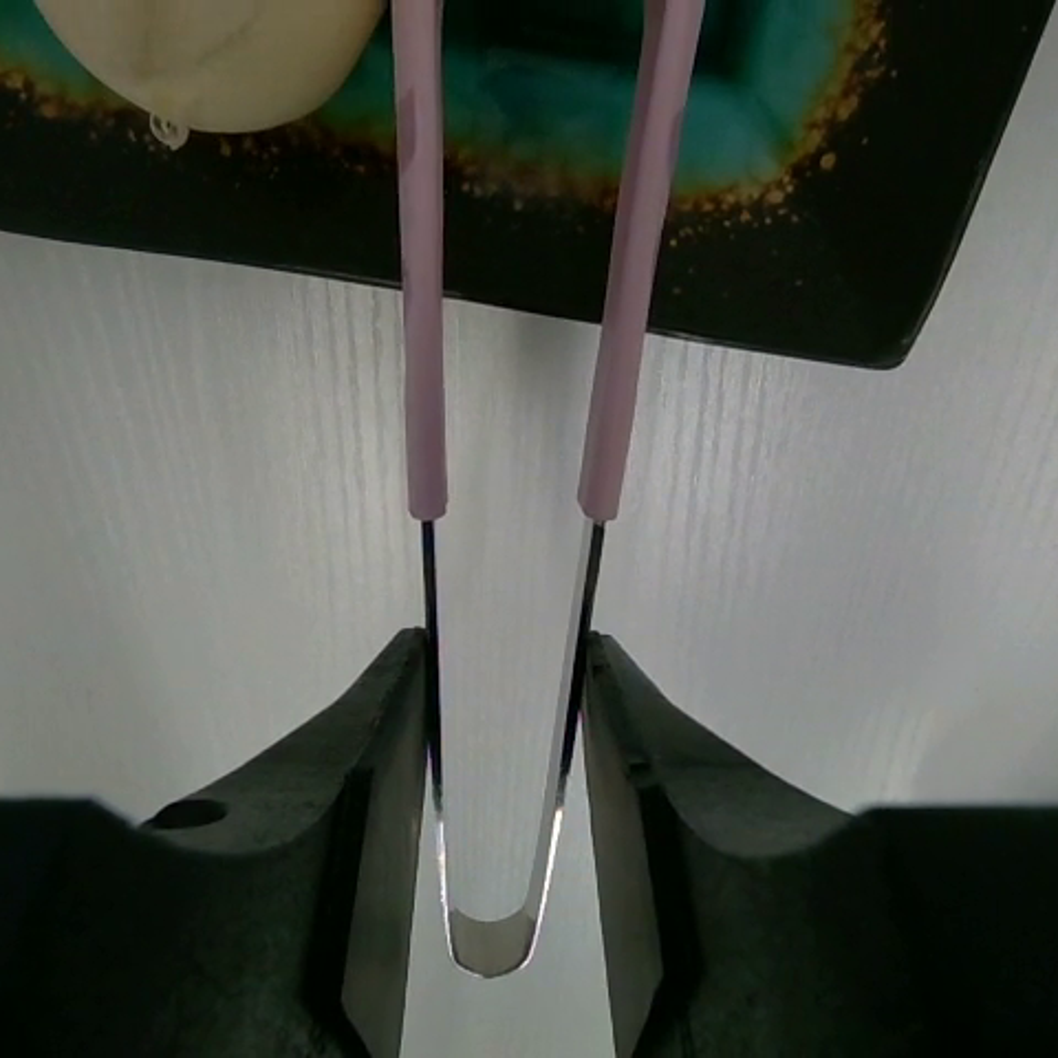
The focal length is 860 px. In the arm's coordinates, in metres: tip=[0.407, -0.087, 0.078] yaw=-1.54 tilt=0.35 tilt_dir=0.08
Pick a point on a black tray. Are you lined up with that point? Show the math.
Black tray: pixel (851, 265)
Where the gripper would land: (521, 483)
Offset right in the picture ≈ 0.060 m
Offset up in the picture ≈ 0.057 m
Picture right, in the arm's axes = (cos(yaw), sin(yaw)) = (cos(-1.54), sin(-1.54)) = (0.031, -1.000)
Picture up, in the arm's axes = (-sin(yaw), cos(yaw)) = (1.000, 0.031)
Move = offset right * picture right + offset up * picture up = 0.060 * (0.031, -1.000) + 0.057 * (1.000, 0.031) = (0.059, -0.058) m
New position = tip + move = (0.407, -0.087) + (0.059, -0.058) = (0.466, -0.145) m
Length of the move = sqrt(0.059^2 + (-0.058)^2) = 0.083 m
Lined up (within 0.02 m)? 0.083 >= 0.02, so no
